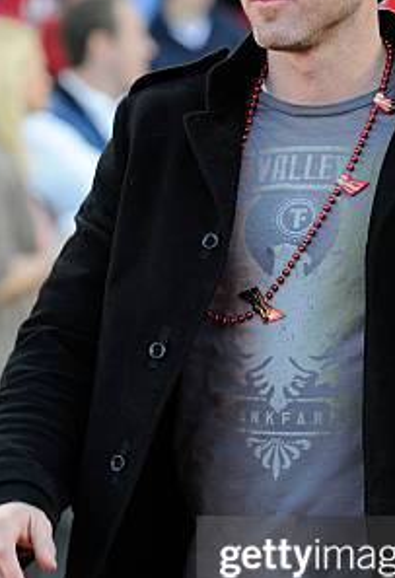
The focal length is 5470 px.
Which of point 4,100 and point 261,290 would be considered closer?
point 261,290

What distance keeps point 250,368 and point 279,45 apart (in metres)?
0.42

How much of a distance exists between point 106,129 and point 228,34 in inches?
293

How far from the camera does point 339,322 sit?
23.1 feet

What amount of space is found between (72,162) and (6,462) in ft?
38.8

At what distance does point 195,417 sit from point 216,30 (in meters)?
19.2

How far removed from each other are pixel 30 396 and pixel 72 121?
38.9 ft

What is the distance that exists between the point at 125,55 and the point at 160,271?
1188 centimetres

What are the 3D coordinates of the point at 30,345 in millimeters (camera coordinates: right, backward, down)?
(-220, -7211, 74)

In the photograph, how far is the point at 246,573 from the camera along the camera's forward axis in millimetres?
6944

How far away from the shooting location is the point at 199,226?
7097 mm

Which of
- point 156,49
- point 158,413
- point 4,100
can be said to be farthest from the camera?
point 156,49

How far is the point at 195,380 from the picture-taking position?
7129 millimetres

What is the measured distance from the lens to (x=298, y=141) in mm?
7214

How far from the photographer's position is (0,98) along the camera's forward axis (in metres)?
18.6

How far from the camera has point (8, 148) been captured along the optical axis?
1854cm

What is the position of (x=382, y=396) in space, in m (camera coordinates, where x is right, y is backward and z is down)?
(0.23, -6.87, 0.13)

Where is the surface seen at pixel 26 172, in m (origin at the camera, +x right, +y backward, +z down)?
(-0.58, -18.64, -0.40)

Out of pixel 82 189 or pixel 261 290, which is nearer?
pixel 261 290

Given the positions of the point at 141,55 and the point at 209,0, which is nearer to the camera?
the point at 141,55

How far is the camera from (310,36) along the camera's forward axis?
23.3ft

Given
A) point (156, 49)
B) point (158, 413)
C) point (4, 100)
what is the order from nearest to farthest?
point (158, 413) → point (4, 100) → point (156, 49)

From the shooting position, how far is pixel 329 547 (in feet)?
22.7
